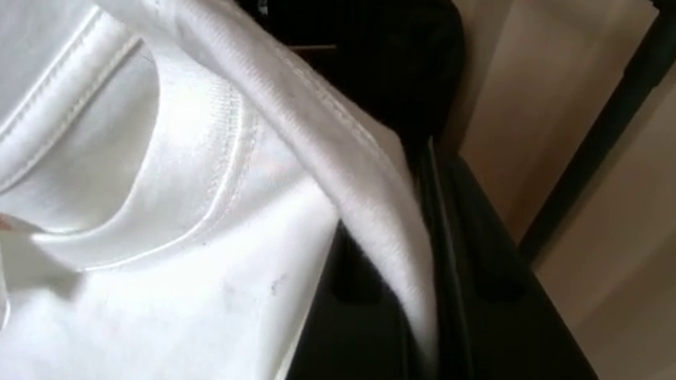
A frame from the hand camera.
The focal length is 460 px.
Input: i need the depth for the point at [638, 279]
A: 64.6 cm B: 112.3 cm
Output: A
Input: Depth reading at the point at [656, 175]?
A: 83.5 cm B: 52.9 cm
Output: B
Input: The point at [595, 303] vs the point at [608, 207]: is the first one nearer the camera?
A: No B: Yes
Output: A
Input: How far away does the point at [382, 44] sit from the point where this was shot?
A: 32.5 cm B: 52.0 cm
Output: B
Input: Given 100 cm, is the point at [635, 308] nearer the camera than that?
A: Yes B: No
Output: A
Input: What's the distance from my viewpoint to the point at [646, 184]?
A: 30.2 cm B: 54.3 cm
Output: B
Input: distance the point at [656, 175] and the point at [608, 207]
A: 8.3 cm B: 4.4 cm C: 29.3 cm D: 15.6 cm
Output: A
